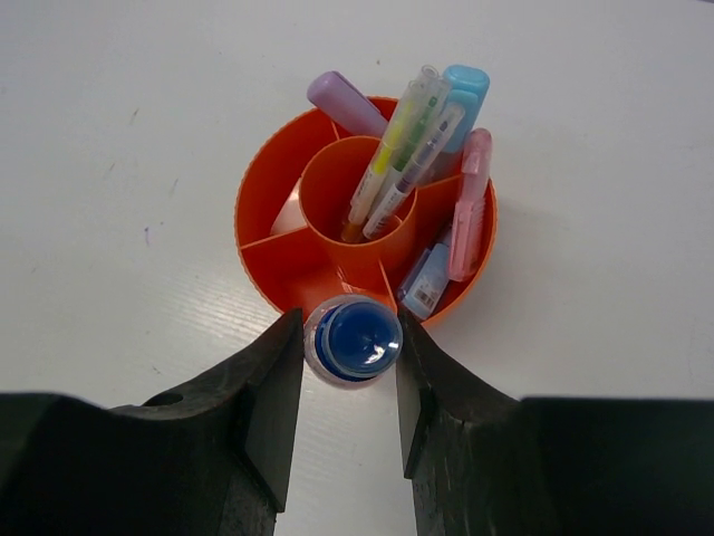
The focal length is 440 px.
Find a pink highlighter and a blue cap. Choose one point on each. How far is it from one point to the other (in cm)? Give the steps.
Pink highlighter: pixel (466, 226), depth ≈ 23.9 cm
Blue cap: pixel (358, 335), depth ≈ 13.2 cm
Difference across the image ≈ 7.1 cm
Depth difference = 23.9 − 13.2 = 10.7 cm
Straight-line distance = √(difference across the image² + depth difference²) = √(7.1² + 10.7²) = 12.8 cm
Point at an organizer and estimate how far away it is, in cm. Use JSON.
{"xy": [304, 267], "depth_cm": 29.4}
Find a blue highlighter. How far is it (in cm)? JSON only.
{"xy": [470, 83], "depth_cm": 20.8}
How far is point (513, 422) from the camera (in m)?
0.04
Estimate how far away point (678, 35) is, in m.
0.37
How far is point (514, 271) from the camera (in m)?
0.32
